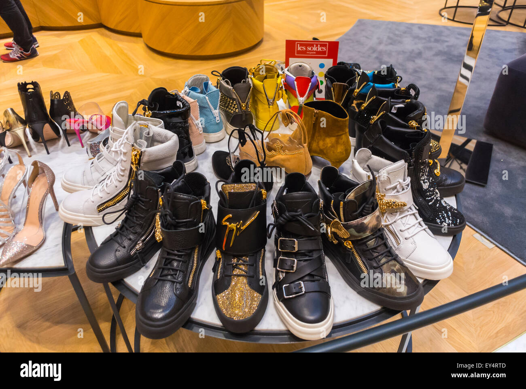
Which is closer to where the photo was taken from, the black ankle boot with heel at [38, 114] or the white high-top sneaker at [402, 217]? white high-top sneaker
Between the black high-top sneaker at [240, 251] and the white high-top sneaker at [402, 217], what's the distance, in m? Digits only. 0.280
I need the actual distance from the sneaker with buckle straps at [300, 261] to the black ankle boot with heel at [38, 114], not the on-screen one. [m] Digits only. 0.751
